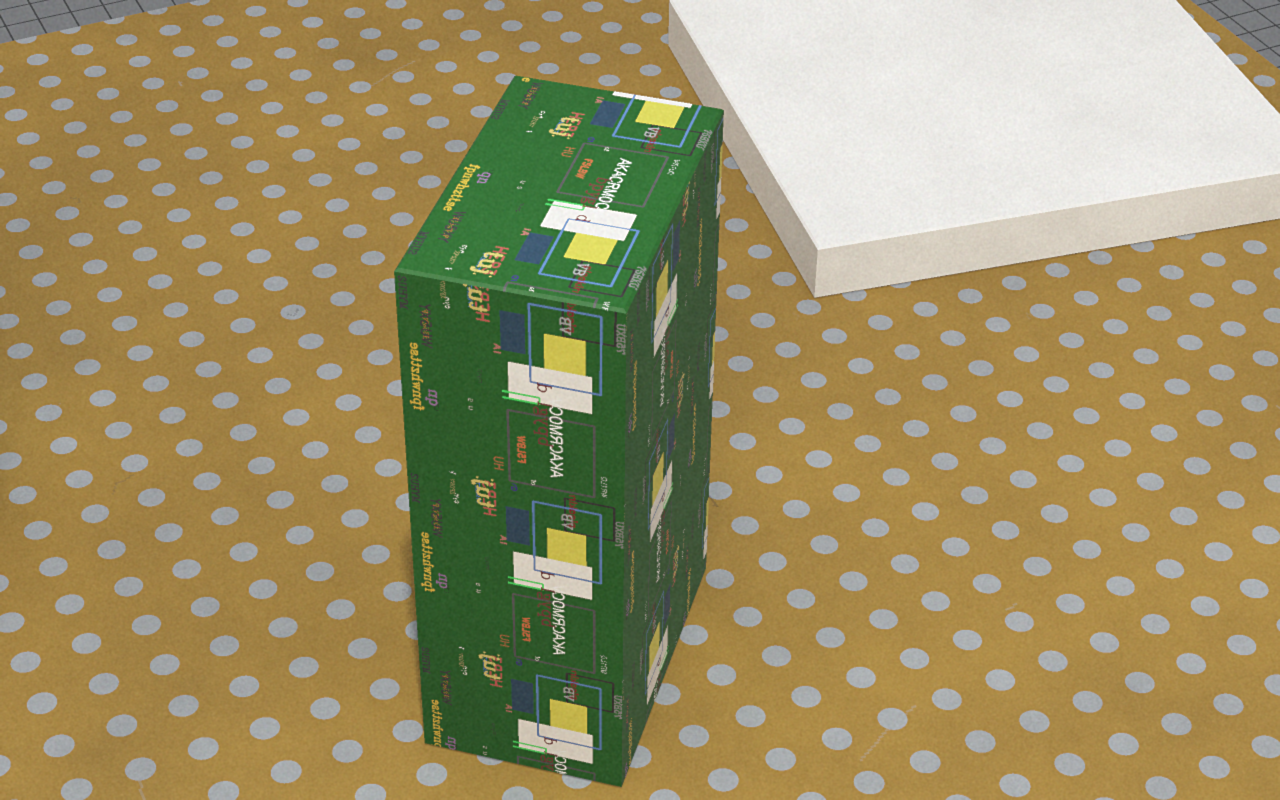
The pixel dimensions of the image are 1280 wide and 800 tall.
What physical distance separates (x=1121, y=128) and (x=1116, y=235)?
0.049 meters

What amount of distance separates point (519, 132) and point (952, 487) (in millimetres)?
224

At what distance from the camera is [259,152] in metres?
0.943

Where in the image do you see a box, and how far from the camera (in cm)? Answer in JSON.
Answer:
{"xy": [561, 421], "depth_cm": 61.3}

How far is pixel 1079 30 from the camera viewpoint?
38.46 inches

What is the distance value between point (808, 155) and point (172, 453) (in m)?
0.262

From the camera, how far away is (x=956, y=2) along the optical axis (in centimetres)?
99.3

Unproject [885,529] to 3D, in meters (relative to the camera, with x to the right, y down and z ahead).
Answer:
(0.078, 0.041, 0.779)

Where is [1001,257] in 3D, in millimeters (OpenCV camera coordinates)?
(131, -52, 887)

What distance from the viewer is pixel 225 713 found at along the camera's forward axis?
0.714 meters

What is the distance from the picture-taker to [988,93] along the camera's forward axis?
0.940 m

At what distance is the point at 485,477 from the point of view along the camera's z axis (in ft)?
2.075

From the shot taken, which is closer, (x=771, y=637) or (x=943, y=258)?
(x=771, y=637)

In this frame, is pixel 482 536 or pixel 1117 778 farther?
pixel 1117 778

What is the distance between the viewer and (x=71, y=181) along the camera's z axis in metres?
0.926

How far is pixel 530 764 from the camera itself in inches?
27.46

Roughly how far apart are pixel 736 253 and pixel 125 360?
0.732ft
